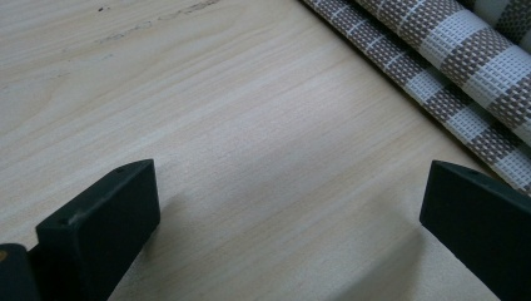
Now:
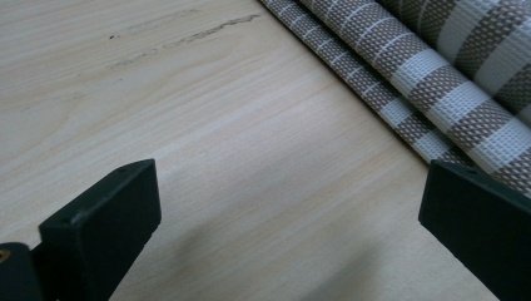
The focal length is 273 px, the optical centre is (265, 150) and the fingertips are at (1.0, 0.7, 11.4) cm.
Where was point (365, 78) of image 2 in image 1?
[387, 48]
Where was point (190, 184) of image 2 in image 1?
[190, 171]
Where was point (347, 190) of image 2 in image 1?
[370, 174]
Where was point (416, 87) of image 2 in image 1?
[451, 53]
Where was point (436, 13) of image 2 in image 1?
out of view
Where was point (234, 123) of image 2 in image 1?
[239, 101]
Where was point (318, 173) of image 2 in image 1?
[336, 156]
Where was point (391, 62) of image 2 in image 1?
[421, 25]
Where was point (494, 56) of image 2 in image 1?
out of view
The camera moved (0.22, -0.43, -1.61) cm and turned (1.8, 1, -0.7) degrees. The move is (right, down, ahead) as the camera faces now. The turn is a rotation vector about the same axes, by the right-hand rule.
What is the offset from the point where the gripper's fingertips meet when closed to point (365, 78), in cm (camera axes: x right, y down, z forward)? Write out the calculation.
Same point in image 1: (387, 48)
Lens distortion: small
Without the rotation = (387, 48) rotated by (-1.8, -1, 0.7) degrees = (381, 60)
Shift in y = 60 − 78 = -18 px
Pixels from centre = 60 − 150 = -90 px
Depth = (focal length × move down − pixels from centre × move ahead) / shift = (273 × (-0.43) − (-90) × (-1.61)) / (-18) = (-117.39 − 144.9) / (-18) = -262.29 / (-18) = 14.6 cm
Right of the camera = (x − centre x) × depth / focal length = (365 − 265) × 14.6 / 273 = 5.3 cm
Down from the camera = (y − centre y) × depth / focal length = (78 − 150) × 14.6 / 273 = -3.9 cm
From the fingertips = (right, down, depth) − fingertips = (5.3, -3.9, 14.6) − (1.0, 0.7, 11.4) = (4.3, -4.6, 3.2) cm
Between the fingers? no
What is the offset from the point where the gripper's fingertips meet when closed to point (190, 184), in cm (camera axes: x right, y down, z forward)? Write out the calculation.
Same point in image 1: (190, 171)
Lens distortion: small
Without the rotation = (190, 171) rotated by (-1.8, -1, 0.7) degrees = (184, 179)
Shift in x = 184 − 190 = -6 px, too small to triangulate
Depth ≈ 12.0 cm
Right of the camera = (x − centre x) × depth / focal length = (190 − 265) × 12.0 / 273 = -3.3 cm
Down from the camera = (y − centre y) × depth / focal length = (184 − 150) × 12.0 / 273 = 1.5 cm
From the fingertips = (right, down, depth) − fingertips = (-3.3, 1.5, 12.0) − (1.0, 0.7, 11.4) = (-4.3, 0.8, 0.6) cm
Between the fingers? maybe
